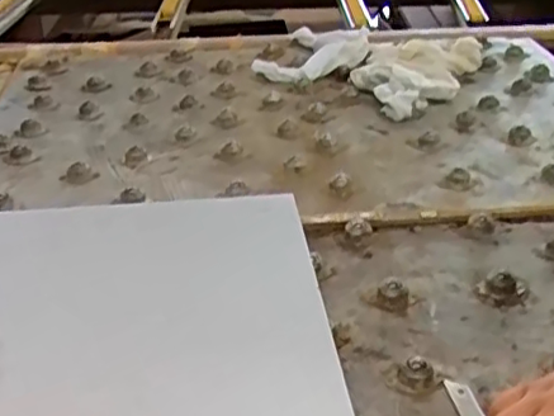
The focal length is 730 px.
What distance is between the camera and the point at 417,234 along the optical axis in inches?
28.75

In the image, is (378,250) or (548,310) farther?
(378,250)

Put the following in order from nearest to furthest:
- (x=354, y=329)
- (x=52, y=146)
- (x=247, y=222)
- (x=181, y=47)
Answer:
(x=354, y=329) < (x=247, y=222) < (x=52, y=146) < (x=181, y=47)

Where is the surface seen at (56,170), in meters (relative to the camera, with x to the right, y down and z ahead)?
(-0.256, -0.043, 0.840)

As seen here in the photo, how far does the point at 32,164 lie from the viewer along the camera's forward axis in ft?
2.82

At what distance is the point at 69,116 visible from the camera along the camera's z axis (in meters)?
0.97

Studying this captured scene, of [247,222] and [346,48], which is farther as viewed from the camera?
[346,48]

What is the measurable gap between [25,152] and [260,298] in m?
0.45

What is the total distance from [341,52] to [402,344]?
57.3 cm

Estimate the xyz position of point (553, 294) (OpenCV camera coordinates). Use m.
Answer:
(0.243, 0.077, 0.649)

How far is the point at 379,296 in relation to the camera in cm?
64.2

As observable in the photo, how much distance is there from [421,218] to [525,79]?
0.41 meters

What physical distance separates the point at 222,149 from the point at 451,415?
0.44 m

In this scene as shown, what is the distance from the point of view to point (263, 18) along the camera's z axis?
2338 mm

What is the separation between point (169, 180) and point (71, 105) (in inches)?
9.86

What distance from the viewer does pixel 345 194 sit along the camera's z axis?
79.4 cm

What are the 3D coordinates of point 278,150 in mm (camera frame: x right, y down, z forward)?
(1, -69, 873)

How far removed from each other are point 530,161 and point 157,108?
48.0 centimetres

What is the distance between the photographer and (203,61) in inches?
44.77

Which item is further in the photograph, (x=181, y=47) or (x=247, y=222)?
(x=181, y=47)

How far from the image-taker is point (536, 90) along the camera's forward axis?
1032 millimetres

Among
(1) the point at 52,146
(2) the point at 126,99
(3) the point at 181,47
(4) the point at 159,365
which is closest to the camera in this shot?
(4) the point at 159,365

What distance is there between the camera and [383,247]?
0.71m
